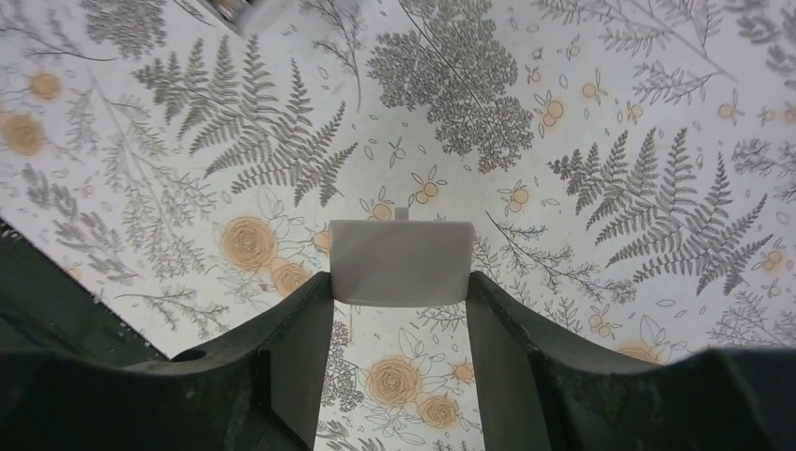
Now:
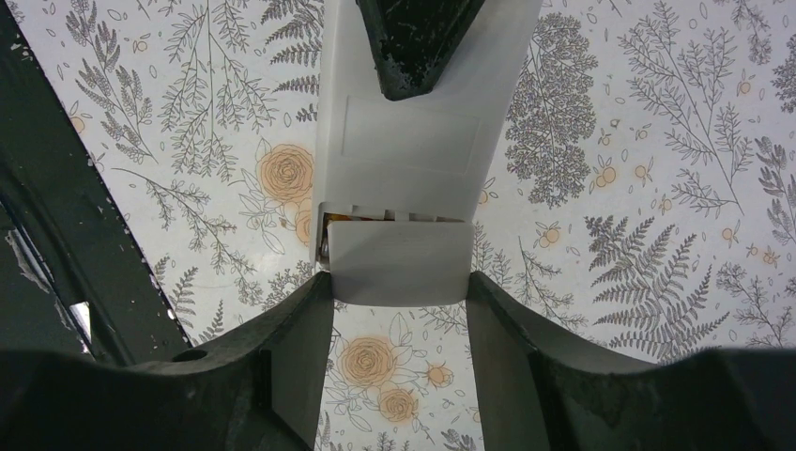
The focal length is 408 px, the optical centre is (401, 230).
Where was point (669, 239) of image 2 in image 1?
[655, 145]
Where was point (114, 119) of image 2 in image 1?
[97, 258]
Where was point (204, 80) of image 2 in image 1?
[146, 195]
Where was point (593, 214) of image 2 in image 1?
[556, 156]
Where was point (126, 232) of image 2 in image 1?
[147, 345]
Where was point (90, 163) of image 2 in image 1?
[96, 301]
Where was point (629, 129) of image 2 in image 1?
[556, 52]
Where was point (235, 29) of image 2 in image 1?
[150, 140]
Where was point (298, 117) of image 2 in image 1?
[234, 191]
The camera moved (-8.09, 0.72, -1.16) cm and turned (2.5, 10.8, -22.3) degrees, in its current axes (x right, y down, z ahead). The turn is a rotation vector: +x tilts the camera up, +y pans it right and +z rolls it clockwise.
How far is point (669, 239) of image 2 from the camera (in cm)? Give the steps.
Same point in image 1: (655, 145)
Lens distortion: small
With the camera's turn undone = (655, 145) rotated by (-2.5, -10.8, 22.3) degrees = (568, 249)
Shift in x = 568 - 669 = -101 px
Pixels from centre = 568 - 401 = 167 px
Depth = (focal length * move right - pixels from centre * move ahead) / shift = (408 * (-8.09) - 167 * (-1.16)) / (-101) = (-3300.72 - (-193.72)) / (-101) = -3107 / (-101) = 30.8 cm
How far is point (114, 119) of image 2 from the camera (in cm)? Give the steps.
Same point in image 1: (97, 258)
Lens distortion: small
With the camera's turn undone = (97, 258) rotated by (-2.5, -10.8, 22.3) degrees = (-30, 127)
Shift in x = -30 - 114 = -144 px
Pixels from centre = -30 - 401 = -431 px
Depth = (focal length * move right - pixels from centre * move ahead) / shift = (408 * (-8.09) - (-431) * (-1.16)) / (-144) = (-3300.72 - 499.96) / (-144) = -3800.68 / (-144) = 26.4 cm
